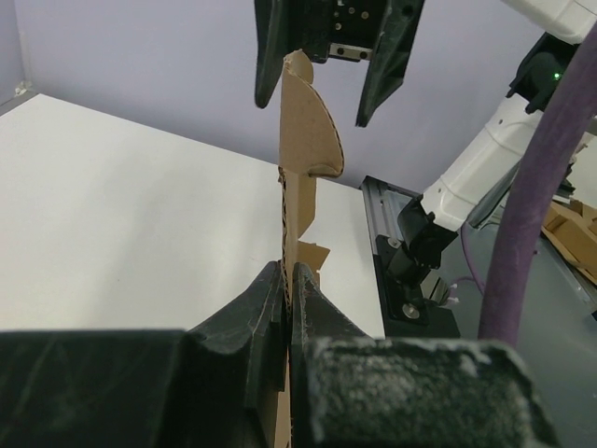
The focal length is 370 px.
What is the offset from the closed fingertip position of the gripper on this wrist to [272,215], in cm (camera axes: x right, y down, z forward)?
(-5.0, -3.9, 52.1)

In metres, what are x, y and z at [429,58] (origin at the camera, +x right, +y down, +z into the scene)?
(0.243, -0.323, 0.692)

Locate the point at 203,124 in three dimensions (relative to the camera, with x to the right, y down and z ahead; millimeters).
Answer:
(-216, -225, 797)

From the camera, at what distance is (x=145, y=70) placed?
72.9 cm

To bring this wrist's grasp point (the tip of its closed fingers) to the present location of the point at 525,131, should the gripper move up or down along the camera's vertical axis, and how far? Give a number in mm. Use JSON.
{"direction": "up", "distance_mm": 133}

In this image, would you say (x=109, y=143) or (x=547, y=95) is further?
(x=109, y=143)

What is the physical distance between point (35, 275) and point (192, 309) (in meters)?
0.190

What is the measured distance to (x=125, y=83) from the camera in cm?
74.7

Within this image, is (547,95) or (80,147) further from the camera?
(80,147)

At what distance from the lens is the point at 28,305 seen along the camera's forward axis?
1.339 ft

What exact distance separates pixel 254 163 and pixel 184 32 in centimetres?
27.9

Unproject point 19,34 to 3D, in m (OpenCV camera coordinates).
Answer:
(-0.546, -0.373, 0.697)

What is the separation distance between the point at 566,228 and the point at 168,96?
3.436 feet

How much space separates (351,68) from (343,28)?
44.9cm

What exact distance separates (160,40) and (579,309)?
1.018 meters

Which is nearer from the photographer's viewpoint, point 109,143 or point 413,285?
point 413,285

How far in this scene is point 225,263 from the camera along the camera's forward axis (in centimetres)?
54.9

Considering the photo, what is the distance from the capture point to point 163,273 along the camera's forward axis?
1.636ft

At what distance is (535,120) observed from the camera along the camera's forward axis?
1.402 ft

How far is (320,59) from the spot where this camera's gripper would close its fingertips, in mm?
229

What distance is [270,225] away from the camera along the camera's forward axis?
649 mm

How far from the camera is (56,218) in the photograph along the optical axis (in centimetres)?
50.9

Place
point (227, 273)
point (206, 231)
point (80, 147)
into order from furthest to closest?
point (80, 147), point (206, 231), point (227, 273)

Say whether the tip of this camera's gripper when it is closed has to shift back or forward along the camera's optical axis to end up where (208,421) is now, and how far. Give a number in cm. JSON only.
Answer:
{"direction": "back", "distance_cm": 10.5}

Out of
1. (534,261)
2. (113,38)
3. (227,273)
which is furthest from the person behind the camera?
(534,261)

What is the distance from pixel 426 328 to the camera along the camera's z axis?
1.903 ft
